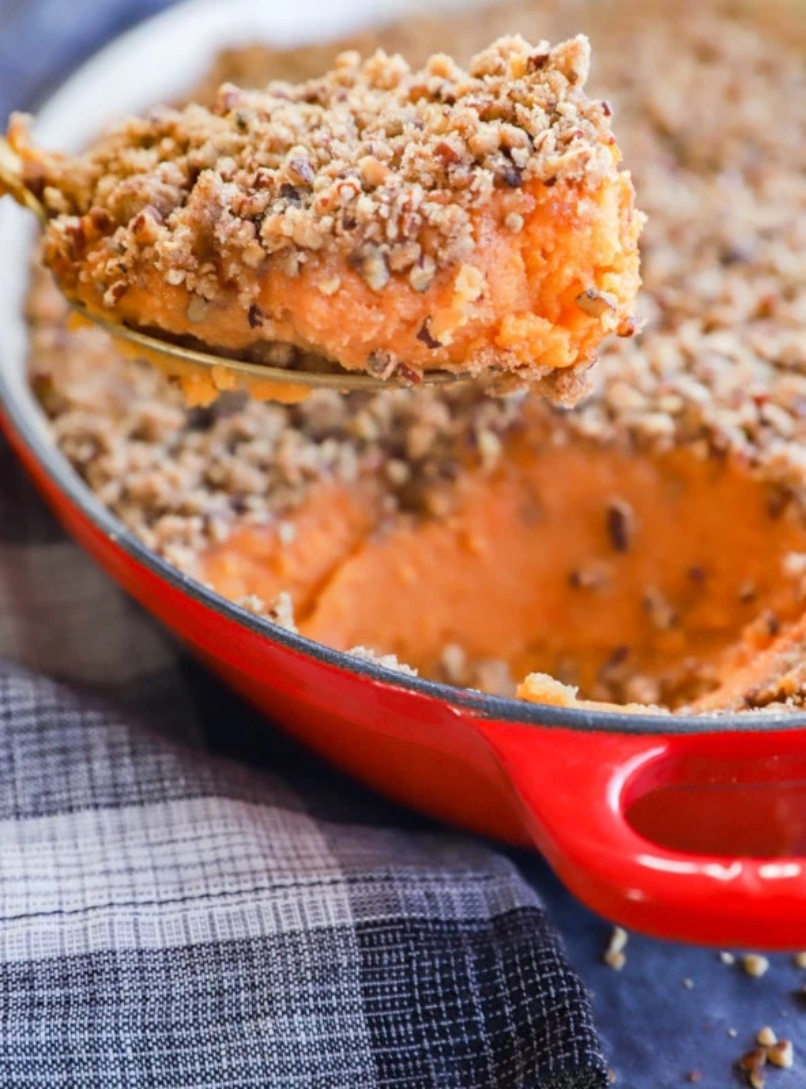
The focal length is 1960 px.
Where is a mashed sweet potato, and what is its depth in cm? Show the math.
Location: (365, 217)
Edge pixels: (49, 211), (637, 217)
Apparent size = √((637 − 49)² + (217 − 211)²) = 588 px
Physical size ≈ 9.0 cm
Distance = focal length × physical size ÷ apparent size = 1960 × 9.0 ÷ 588 = 30.0 cm
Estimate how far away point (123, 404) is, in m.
0.373
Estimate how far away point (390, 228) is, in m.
0.290
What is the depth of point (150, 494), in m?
0.353
